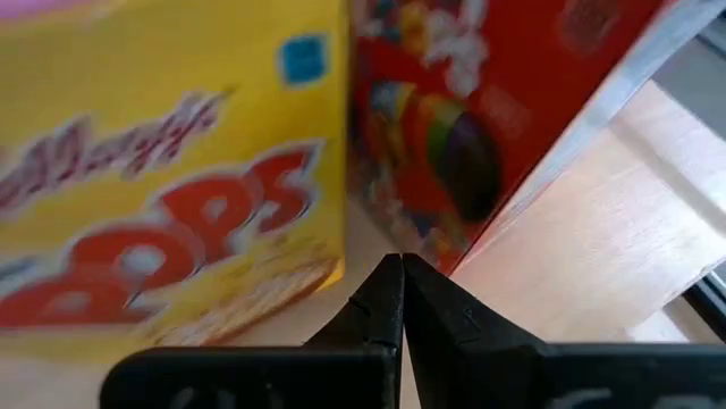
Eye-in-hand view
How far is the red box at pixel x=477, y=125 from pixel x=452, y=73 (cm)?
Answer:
~1.3 centimetres
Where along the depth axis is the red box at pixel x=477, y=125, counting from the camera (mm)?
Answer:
~85 millimetres
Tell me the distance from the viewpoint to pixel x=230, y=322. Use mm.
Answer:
~116 millimetres
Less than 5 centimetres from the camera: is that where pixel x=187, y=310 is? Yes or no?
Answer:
no
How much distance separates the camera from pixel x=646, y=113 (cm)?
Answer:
~19.9 centimetres
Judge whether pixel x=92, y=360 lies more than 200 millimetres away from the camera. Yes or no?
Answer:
no
